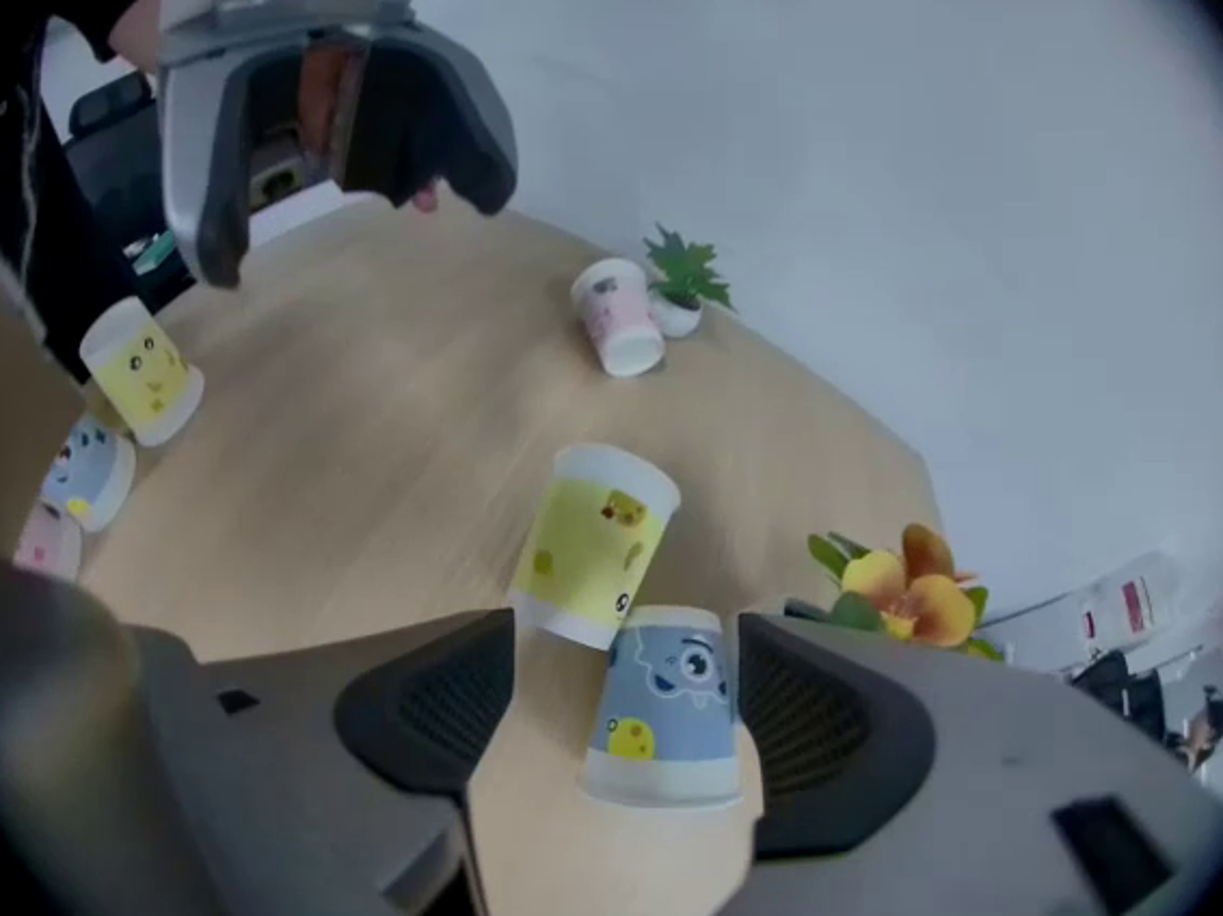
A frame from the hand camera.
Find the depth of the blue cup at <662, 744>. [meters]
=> 0.101 meters.
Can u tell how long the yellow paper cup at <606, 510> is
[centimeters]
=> 8.8 centimeters.
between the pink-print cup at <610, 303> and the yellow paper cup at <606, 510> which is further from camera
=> The pink-print cup.
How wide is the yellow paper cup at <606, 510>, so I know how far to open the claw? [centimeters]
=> 5.6 centimeters.
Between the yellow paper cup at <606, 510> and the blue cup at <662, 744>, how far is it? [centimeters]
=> 10.1 centimeters.
